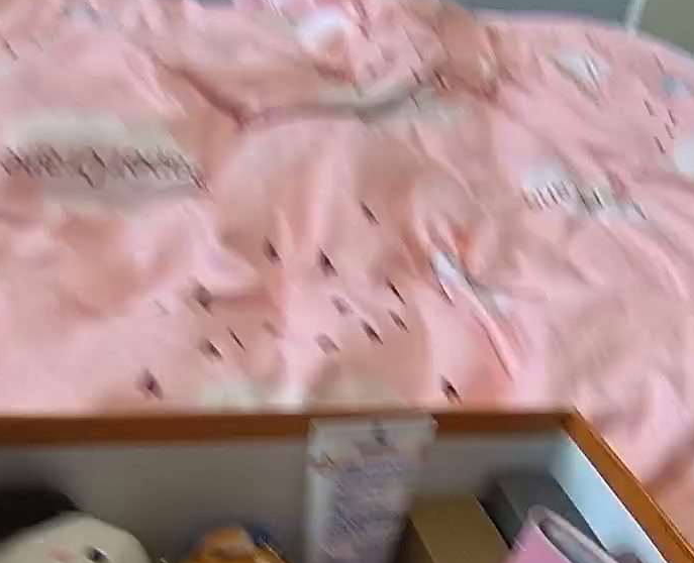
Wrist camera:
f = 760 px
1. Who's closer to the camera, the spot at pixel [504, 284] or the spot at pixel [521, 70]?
That's the spot at pixel [504, 284].
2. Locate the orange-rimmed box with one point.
[259, 425]
